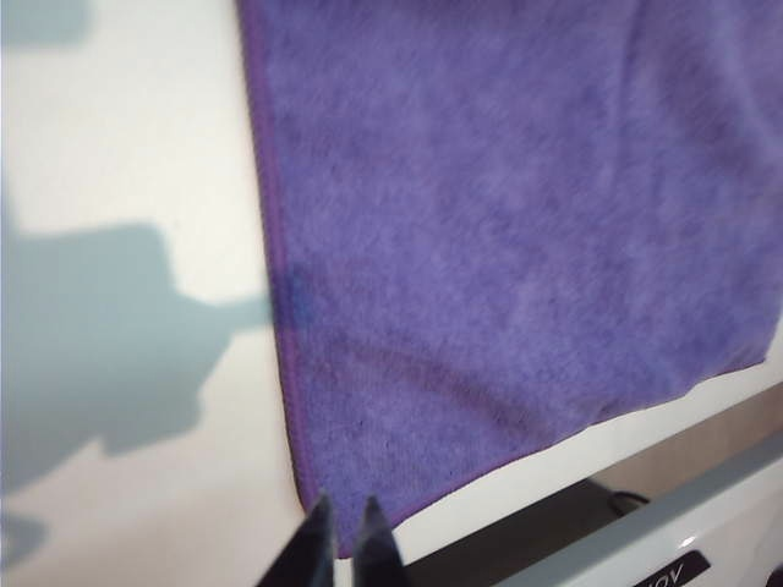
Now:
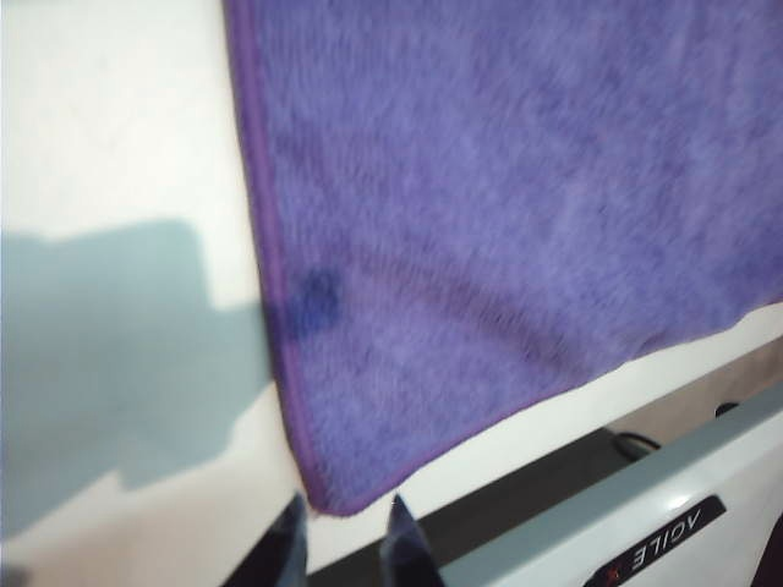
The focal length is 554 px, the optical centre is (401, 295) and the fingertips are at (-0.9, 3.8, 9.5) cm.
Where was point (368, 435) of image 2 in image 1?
[363, 489]
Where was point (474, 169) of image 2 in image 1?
[442, 278]
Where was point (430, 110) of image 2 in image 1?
[406, 238]
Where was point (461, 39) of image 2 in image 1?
[429, 187]
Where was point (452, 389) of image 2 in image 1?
[433, 450]
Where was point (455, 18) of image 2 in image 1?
[424, 174]
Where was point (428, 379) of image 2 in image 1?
[413, 442]
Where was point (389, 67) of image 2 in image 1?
[374, 214]
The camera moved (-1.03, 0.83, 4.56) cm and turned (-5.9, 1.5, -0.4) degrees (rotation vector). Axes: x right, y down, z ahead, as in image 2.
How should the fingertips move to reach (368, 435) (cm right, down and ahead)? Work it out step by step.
Match in image 1: (363, 489)
Lens distortion: small
Without the rotation = (363, 489) rotated by (5.9, -1.5, 0.4) degrees = (349, 427)
Parallax in x = 349 - 368 = -19 px
Pixels from centre = 349 - 401 = -52 px
Depth = (focal length · move right - pixels from centre · move ahead) / parallax = (554 · (-1.03) - (-52) · 4.56) / (-19) = (-570.62 - (-237.12)) / (-19) = -333.5 / (-19) = 17.6 cm
Right of the camera = (x - centre x) · depth / focal length = (368 - 401) · 17.6 / 554 = -1.0 cm
Down from the camera = (y - centre y) · depth / focal length = (435 - 295) · 17.6 / 554 = 4.4 cm
Offset = (right, down, depth) - fingertips = (-1.0, 4.4, 17.6) - (-0.9, 3.8, 9.5) = (-0.1, 0.6, 8.1) cm
Between the fingers? no
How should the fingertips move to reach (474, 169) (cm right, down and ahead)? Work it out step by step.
Match in image 1: (442, 278)
Lens distortion: small
Without the rotation = (442, 278) rotated by (5.9, -1.5, 0.4) degrees = (428, 221)
Parallax in y = 221 - 169 = 52 px
Pixels from centre = 221 - 295 = -74 px
Depth = (focal length · move down - pixels from centre · move ahead) / parallax = (554 · 0.83 - (-74) · 4.56) / 52 = (459.82 - (-337.44)) / 52 = 797.26 / 52 = 15.3 cm
Right of the camera = (x - centre x) · depth / focal length = (474 - 401) · 15.3 / 554 = 2.0 cm
Down from the camera = (y - centre y) · depth / focal length = (169 - 295) · 15.3 / 554 = -3.5 cm
Offset = (right, down, depth) - fingertips = (2.0, -3.5, 15.3) - (-0.9, 3.8, 9.5) = (2.9, -7.3, 5.8) cm
Between the fingers? no
